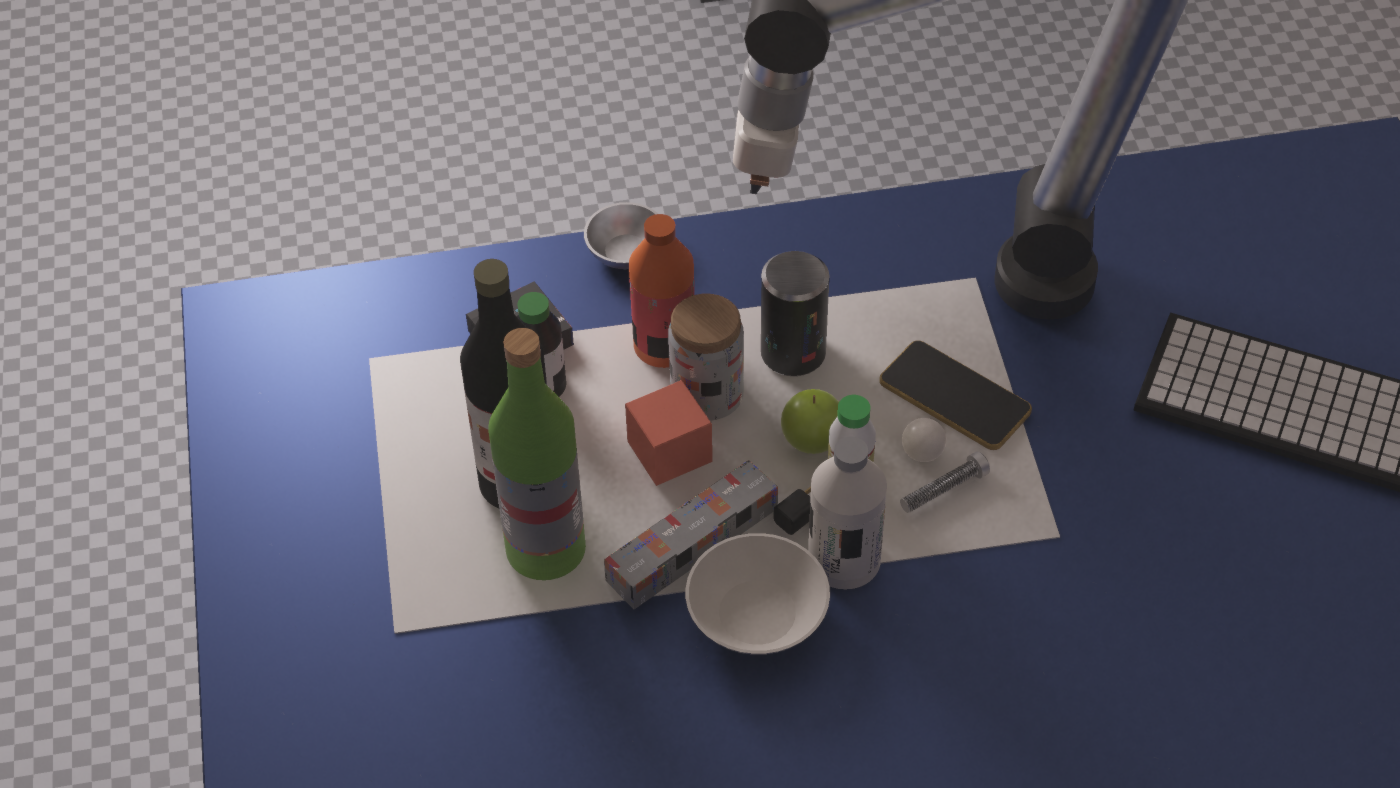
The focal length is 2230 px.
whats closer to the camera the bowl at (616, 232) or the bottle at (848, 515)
The bottle.

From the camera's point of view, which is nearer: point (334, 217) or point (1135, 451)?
Point (1135, 451).

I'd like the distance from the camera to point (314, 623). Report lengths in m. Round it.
2.1m.

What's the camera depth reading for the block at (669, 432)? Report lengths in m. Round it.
2.1m.

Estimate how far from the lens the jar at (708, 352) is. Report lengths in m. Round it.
2.1m.

